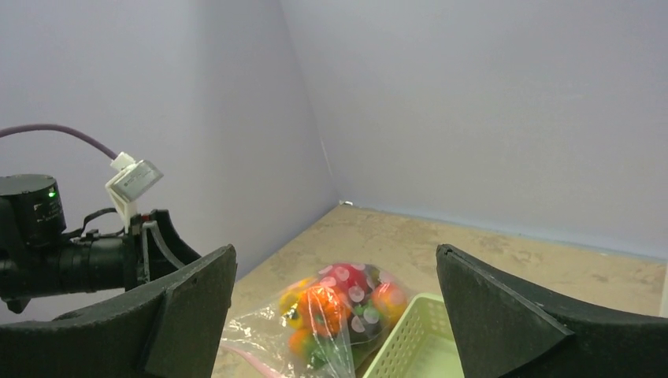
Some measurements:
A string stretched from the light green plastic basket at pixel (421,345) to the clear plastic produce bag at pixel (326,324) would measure 17.0cm.
